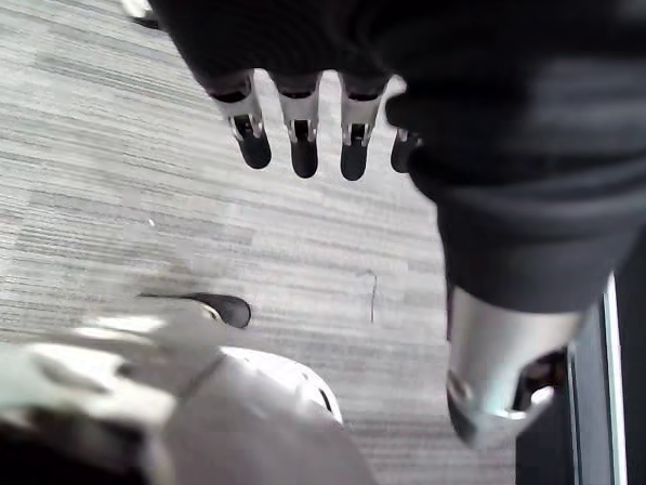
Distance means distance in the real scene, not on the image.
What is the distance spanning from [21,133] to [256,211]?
378 mm

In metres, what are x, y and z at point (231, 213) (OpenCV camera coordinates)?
(-0.164, -0.051, 0.596)

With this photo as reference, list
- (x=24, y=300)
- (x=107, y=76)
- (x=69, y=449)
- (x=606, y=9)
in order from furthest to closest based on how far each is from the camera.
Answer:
1. (x=107, y=76)
2. (x=24, y=300)
3. (x=69, y=449)
4. (x=606, y=9)

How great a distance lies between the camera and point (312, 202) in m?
0.644

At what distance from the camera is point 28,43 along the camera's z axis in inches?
22.69

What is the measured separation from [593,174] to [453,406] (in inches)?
3.08

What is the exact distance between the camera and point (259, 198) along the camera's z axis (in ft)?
2.024

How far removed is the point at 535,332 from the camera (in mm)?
68

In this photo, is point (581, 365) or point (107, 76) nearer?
point (581, 365)

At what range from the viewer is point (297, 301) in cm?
59.0

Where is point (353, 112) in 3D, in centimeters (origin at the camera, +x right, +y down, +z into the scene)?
(1.4, -5.9, 14.9)

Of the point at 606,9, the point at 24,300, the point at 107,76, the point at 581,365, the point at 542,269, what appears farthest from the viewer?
the point at 107,76

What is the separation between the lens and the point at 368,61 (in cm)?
7.8

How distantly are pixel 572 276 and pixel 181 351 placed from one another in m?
0.191

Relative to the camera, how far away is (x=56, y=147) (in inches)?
21.62

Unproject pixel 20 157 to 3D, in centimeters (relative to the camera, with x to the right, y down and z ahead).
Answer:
(-46.8, -13.1, 53.2)

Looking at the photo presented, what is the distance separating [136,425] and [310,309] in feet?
1.558

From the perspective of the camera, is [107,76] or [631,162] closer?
[631,162]

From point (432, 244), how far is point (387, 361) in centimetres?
26.3

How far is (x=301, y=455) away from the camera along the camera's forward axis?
13.1 cm

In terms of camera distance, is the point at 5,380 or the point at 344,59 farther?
the point at 5,380

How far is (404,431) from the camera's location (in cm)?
57.9

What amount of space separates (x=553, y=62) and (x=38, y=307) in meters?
0.640
